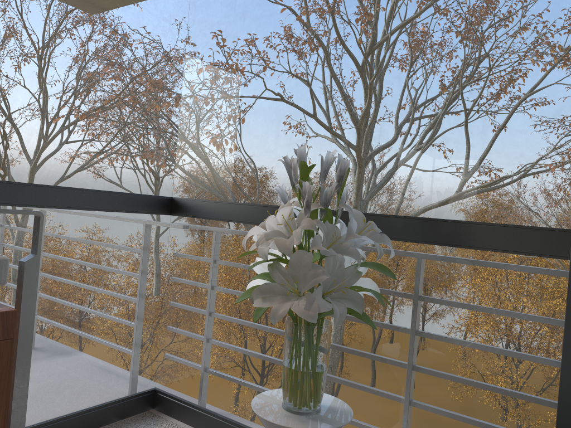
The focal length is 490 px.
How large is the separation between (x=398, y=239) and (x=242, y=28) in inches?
143

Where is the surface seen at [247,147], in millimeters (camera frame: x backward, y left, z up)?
(-4827, 373, 602)

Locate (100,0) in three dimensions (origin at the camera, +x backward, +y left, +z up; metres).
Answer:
(-7.47, 2.79, 3.16)

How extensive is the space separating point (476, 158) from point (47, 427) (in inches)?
119

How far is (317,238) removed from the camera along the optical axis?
1.31 m

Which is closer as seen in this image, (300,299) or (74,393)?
(300,299)

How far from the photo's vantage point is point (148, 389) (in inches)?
275

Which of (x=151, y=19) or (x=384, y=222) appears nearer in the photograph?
(x=384, y=222)

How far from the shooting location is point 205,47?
5.20 m

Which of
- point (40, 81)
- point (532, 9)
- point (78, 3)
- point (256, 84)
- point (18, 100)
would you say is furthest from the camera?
point (40, 81)

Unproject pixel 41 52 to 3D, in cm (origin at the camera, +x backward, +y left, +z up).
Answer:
(-1906, 940, 605)

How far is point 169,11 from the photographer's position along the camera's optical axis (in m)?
5.24

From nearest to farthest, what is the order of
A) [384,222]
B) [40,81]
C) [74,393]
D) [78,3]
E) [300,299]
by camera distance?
1. [300,299]
2. [384,222]
3. [74,393]
4. [78,3]
5. [40,81]

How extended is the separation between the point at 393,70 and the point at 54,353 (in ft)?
18.9

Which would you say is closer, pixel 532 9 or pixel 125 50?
pixel 532 9

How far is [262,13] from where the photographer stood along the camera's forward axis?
4.77 meters

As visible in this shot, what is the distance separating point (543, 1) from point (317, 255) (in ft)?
9.68

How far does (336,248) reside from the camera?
138 cm

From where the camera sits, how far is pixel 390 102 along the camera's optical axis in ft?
13.2

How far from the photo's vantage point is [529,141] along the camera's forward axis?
3.33 meters

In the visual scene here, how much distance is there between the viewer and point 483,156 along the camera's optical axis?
42.6 ft

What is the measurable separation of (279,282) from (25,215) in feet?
73.6

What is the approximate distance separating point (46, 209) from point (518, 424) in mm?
46835
